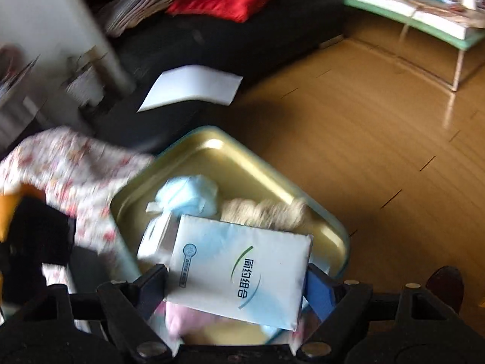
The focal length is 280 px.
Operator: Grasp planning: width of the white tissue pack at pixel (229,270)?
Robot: The real-world width of the white tissue pack at pixel (229,270) is close to 43 millimetres.
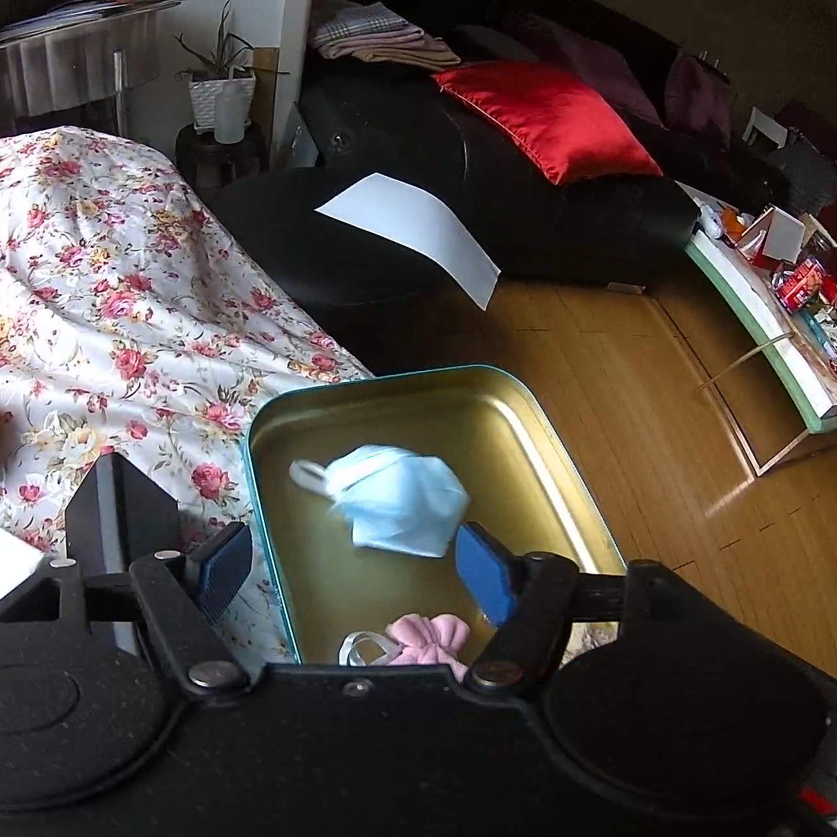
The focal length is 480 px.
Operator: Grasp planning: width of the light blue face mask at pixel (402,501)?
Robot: The real-world width of the light blue face mask at pixel (402,501) is close to 53 millimetres.
